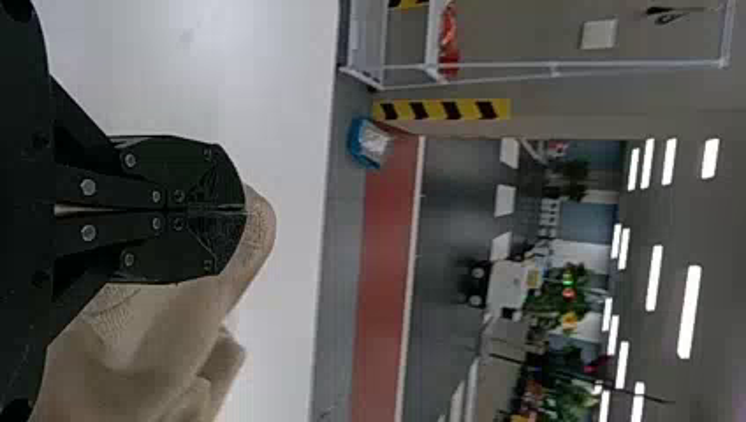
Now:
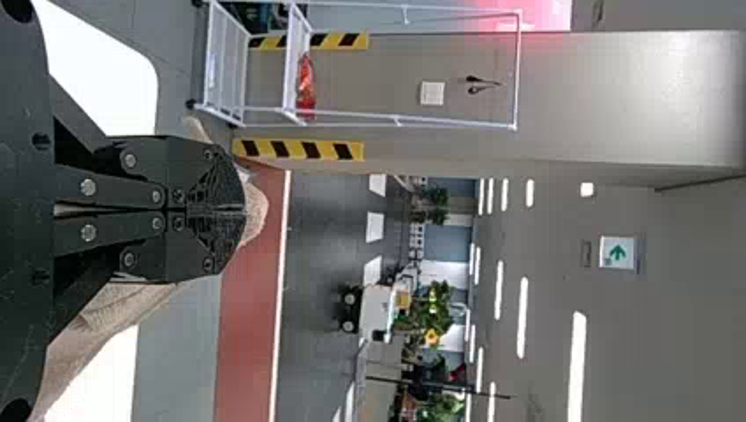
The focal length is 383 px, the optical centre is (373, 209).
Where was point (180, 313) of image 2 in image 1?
[325, 269]
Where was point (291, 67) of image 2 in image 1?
[433, 22]
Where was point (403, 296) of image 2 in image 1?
[534, 275]
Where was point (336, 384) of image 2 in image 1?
[460, 357]
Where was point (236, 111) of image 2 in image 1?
[376, 73]
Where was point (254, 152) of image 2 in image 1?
[393, 115]
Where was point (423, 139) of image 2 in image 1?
[584, 91]
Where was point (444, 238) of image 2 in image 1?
[582, 216]
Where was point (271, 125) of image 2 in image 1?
[411, 86]
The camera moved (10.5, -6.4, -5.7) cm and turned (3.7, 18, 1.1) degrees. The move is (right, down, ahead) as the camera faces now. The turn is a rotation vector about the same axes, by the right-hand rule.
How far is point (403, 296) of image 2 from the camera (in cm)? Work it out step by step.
In image 1: (534, 275)
Lens distortion: small
Without the rotation = (534, 275) rotated by (-3.7, -18, -1.1) degrees = (408, 293)
Disparity in x = 408 - 403 = 5 px, too small to triangulate
Depth by eye ≈ 869.3 cm
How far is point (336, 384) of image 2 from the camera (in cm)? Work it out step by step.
In image 1: (460, 357)
Lens distortion: small
Without the rotation = (460, 357) rotated by (-3.7, -18, -1.1) degrees = (342, 382)
Disparity in x = 342 - 336 = 6 px, too small to triangulate
Depth by eye ≈ 526.4 cm
